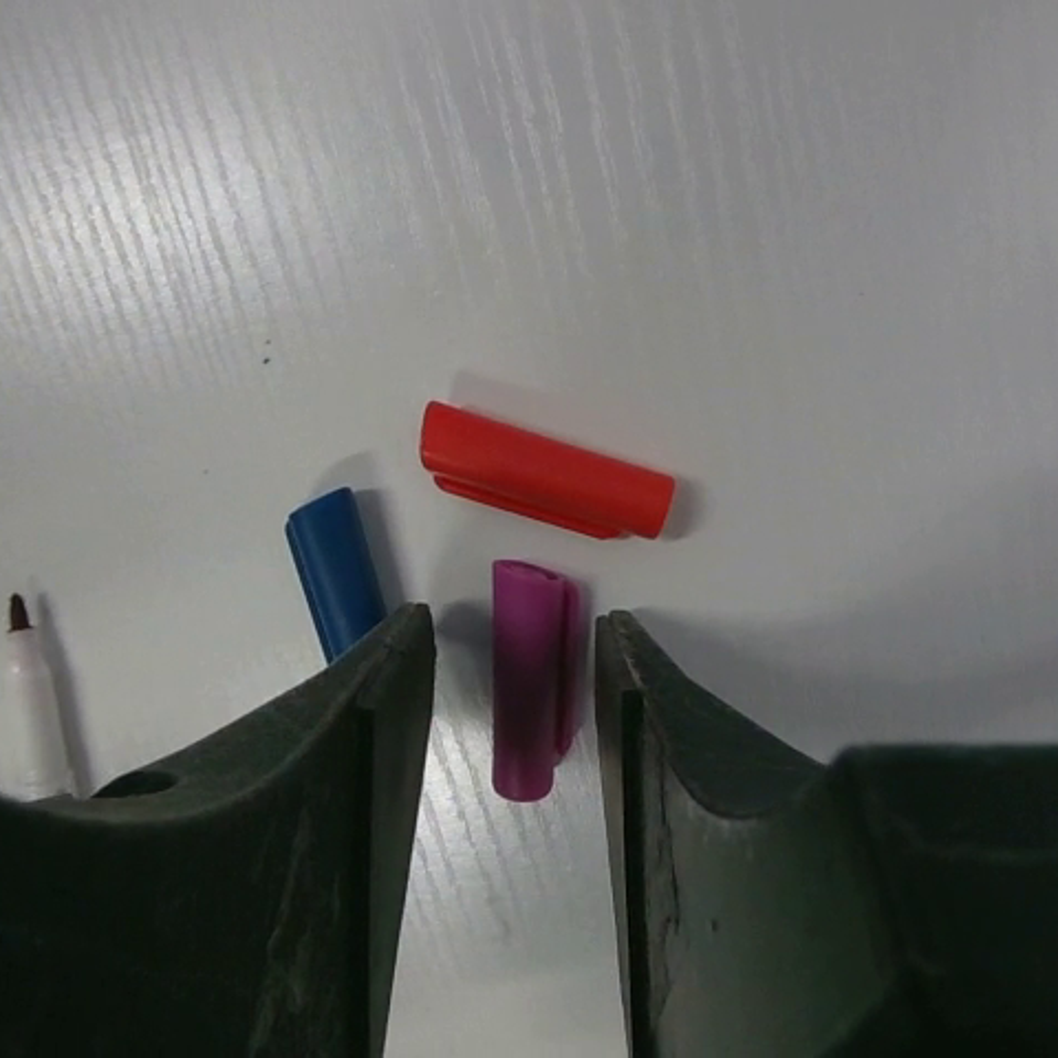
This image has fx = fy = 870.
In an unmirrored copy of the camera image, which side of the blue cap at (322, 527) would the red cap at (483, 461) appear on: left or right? Right
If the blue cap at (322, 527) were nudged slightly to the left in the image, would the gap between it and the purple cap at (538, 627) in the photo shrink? No
